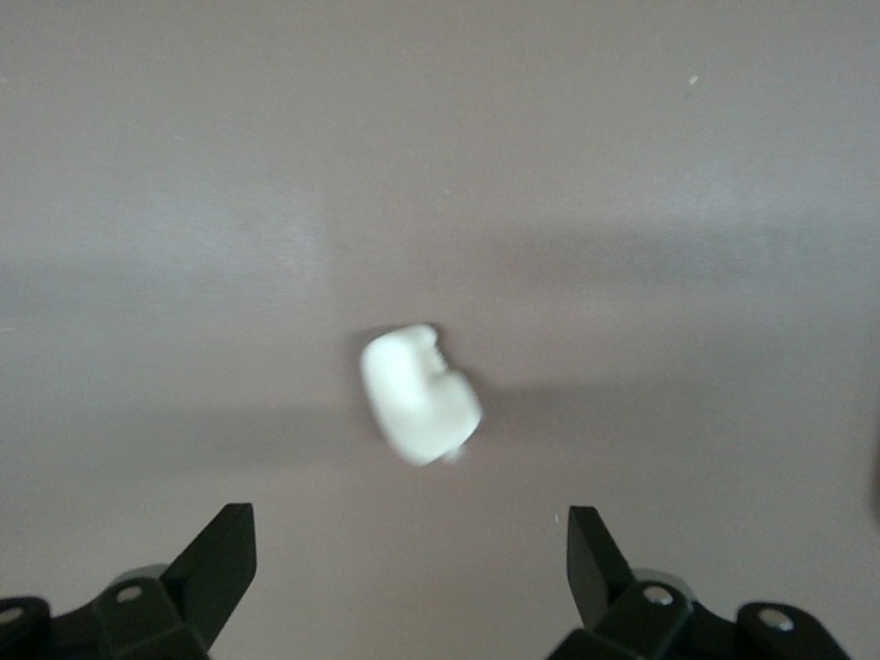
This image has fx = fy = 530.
Distance the end effector must still advance to draw even with the bun? Tell me briefly.
4.7in or so.
From the wrist camera's point of view, how high or low is the bun relative to the gripper's aim? Answer in a sentence.
Jog 0.8in up.
